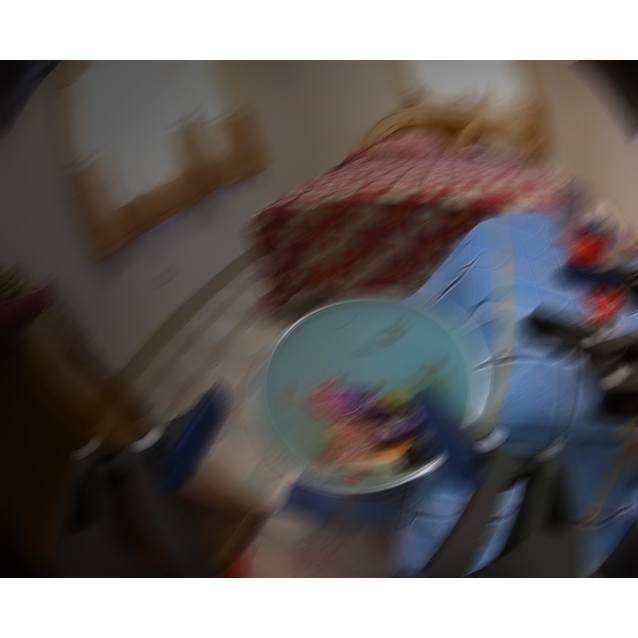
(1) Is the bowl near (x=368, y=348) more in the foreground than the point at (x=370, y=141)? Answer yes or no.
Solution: Yes.
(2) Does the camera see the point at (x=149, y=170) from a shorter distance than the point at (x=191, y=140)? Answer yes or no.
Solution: Yes.
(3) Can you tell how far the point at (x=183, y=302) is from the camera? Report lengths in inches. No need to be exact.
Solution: 60
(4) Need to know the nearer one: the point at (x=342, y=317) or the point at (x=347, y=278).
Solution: point at (x=342, y=317)
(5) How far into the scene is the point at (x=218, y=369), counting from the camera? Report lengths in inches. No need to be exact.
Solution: 44
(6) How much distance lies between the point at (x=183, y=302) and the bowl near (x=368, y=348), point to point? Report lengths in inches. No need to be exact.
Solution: 61
